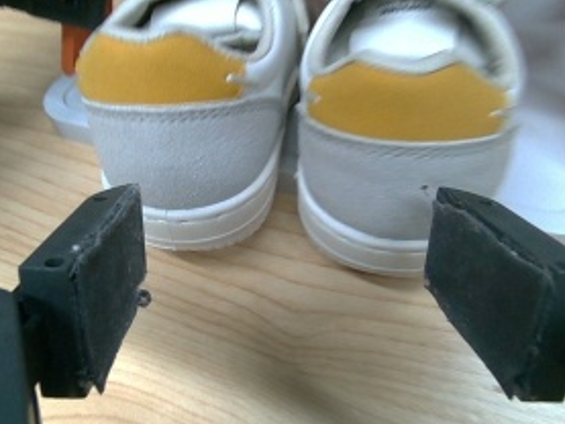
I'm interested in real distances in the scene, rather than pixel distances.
### What is the distance between point (237,192) and point (502,176), measured point to point? Roughly is fine.
0.08 metres

### Of point (282,259) and point (237,192), is the latter farther from the camera? True or false?
false

### For the log: distance between point (282,259) and point (109,245)? Roughly is fine.
0.09 metres

### Tell me how far into the scene point (539,420) sits, measured from the camera. Roughly is fine.
0.13 metres

